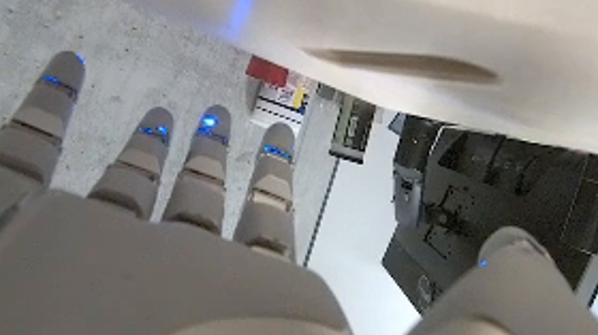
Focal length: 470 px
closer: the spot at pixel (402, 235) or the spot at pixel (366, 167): spot at pixel (402, 235)
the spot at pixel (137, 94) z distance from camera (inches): 22.9
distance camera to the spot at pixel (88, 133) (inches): 20.5
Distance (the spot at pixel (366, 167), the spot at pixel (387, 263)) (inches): 41.2
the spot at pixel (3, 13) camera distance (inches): 14.6
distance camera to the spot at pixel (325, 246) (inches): 86.9
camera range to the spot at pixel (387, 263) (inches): 44.5
